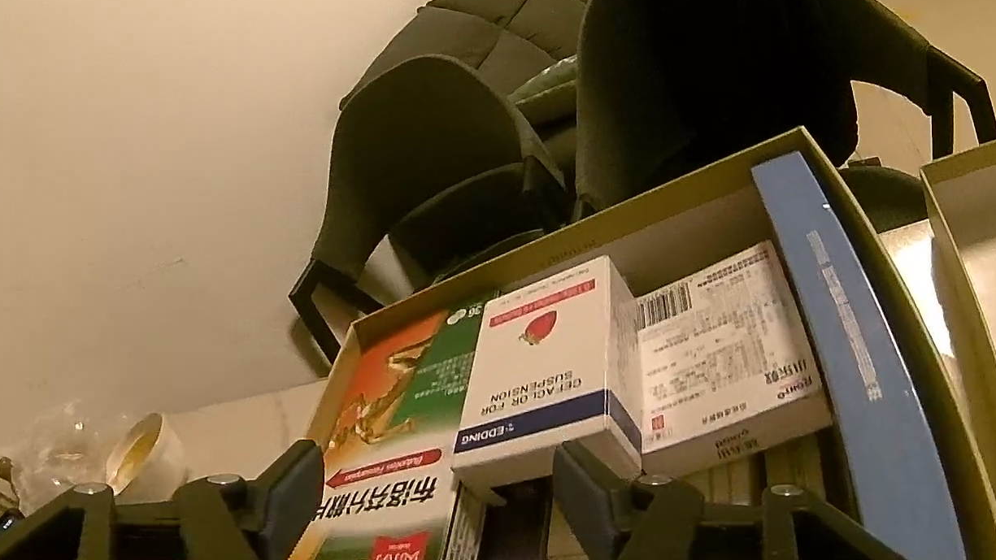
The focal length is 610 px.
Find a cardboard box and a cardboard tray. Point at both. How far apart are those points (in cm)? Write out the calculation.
Cardboard box: at (556, 365), depth ≈ 20.3 cm
Cardboard tray: at (701, 219), depth ≈ 22.9 cm
Difference in the image plane ≈ 8.7 cm
Depth difference = 22.9 - 20.3 = 2.6 cm
Straight-line distance = √(difference in the image plane² + depth difference²) = √(8.7² + 2.6²) = 9.1 cm
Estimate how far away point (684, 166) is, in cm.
74.7
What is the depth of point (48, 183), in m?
0.769
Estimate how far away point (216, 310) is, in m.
0.974
